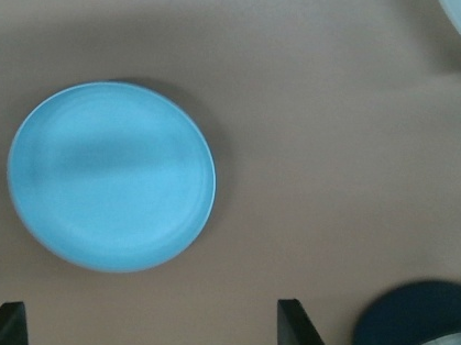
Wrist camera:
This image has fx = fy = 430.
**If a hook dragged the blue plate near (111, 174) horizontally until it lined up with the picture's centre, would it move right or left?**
right

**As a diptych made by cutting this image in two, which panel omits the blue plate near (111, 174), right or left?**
right

